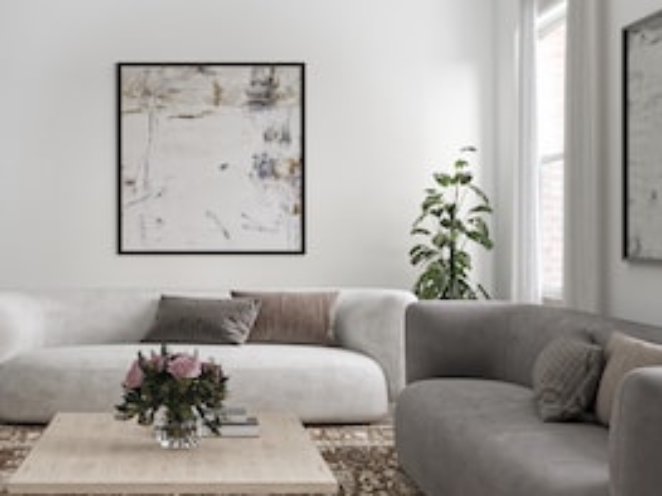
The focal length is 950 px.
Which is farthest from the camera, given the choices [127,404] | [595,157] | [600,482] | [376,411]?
[376,411]

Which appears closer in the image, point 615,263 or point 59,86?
point 615,263

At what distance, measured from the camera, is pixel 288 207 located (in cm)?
619

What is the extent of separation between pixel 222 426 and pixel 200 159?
3.13 meters

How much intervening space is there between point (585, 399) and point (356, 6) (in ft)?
12.0

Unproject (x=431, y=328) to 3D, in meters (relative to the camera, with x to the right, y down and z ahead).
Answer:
(0.45, 0.37, 4.49)

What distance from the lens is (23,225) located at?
235 inches

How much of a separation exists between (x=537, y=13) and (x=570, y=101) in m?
0.97

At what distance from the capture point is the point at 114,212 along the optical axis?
605 cm

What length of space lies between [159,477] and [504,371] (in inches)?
85.3

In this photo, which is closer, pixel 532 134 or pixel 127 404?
pixel 127 404

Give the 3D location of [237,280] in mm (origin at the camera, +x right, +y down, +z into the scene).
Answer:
(-615, 214, 6180)

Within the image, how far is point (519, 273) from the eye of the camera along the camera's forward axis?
5.65m

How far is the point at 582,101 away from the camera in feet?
15.1

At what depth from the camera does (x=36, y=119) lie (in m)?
5.99

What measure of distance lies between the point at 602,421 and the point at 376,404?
6.87ft

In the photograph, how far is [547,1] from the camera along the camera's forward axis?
5.40 metres

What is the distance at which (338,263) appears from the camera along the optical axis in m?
6.27

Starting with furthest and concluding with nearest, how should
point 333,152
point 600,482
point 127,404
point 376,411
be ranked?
point 333,152
point 376,411
point 127,404
point 600,482

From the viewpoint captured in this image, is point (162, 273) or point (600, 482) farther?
point (162, 273)

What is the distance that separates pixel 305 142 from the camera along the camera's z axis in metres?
6.23

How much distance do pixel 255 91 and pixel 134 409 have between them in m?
3.48

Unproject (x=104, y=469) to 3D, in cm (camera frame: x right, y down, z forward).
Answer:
(-66, 65, 271)
